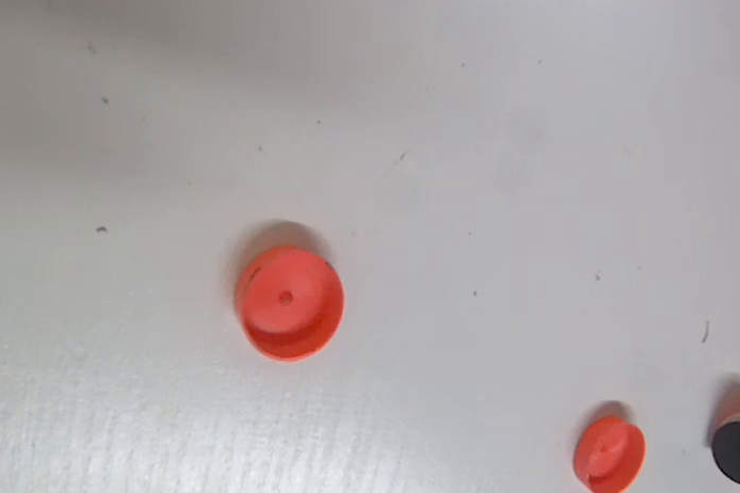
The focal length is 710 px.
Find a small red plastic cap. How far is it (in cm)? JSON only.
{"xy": [291, 290], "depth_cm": 17.8}
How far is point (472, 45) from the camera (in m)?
0.186
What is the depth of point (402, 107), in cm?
18.1
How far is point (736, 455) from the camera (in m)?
0.269
